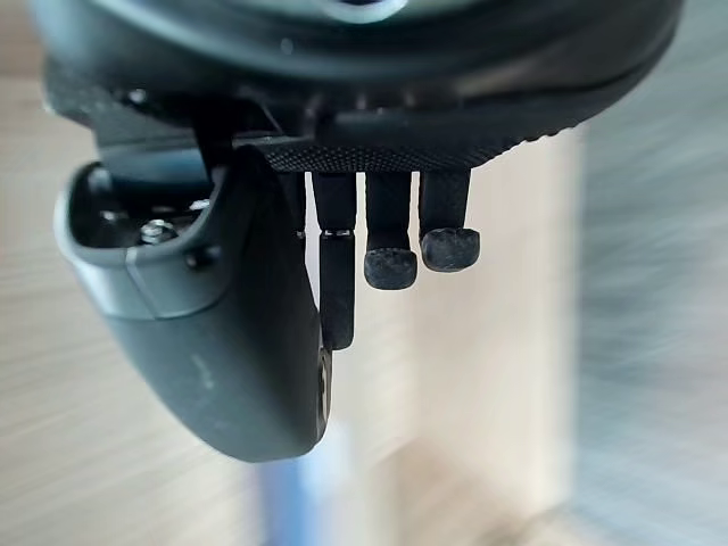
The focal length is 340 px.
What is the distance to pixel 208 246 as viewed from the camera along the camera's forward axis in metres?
0.042

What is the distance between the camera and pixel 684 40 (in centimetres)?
44.0

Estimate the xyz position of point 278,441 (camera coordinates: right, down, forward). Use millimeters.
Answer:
(-17, 31, 64)

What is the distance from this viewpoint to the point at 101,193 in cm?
4.5

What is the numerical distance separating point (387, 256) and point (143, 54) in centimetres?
9.9

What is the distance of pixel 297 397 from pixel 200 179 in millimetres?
40

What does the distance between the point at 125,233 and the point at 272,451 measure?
0.046 meters

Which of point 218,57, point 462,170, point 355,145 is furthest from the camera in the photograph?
point 462,170

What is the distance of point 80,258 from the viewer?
0.039 meters

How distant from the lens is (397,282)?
0.434 ft

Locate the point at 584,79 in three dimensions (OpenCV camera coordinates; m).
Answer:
(0.031, -0.028, 0.049)

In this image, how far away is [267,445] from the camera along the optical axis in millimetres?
63

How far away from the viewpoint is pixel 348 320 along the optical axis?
0.143 meters

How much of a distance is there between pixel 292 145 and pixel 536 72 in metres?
0.040

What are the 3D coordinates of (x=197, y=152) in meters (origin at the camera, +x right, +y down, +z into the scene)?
(-0.022, -0.016, 0.045)

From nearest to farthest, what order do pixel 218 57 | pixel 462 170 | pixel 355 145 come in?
pixel 218 57, pixel 355 145, pixel 462 170

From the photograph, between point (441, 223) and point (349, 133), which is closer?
point (349, 133)

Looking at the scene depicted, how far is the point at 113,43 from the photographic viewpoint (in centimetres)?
3.7

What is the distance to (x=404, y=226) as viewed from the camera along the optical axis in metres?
0.132

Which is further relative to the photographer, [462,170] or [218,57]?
[462,170]

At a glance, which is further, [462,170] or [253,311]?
[462,170]

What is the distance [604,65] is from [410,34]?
30 mm
